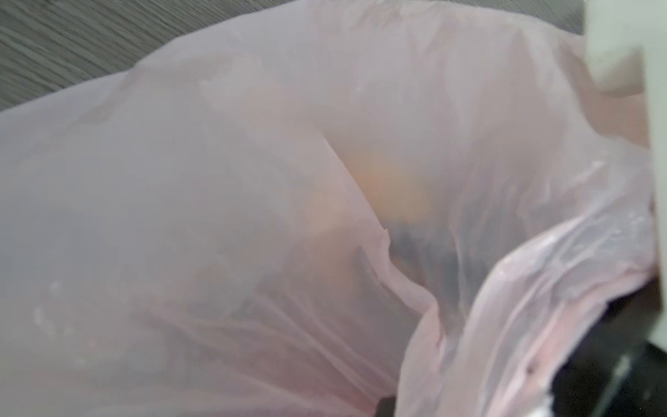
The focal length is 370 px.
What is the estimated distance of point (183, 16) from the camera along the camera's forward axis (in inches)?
8.53

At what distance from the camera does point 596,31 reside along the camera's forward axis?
8.0 cm

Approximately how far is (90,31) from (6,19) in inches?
1.07

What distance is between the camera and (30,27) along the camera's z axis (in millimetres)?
186

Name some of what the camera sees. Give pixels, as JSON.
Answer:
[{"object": "orange fruit", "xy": [387, 191]}]

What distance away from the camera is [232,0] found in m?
0.231

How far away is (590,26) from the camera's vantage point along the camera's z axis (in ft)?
0.265

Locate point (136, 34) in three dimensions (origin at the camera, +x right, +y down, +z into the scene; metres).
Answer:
(-0.095, -0.080, 0.204)

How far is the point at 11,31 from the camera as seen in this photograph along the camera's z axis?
0.182 meters

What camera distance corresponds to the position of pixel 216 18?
0.225 meters

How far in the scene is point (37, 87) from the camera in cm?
18.2

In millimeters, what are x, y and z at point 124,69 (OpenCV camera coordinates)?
(-97, -62, 198)

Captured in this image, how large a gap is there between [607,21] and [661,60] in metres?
0.015
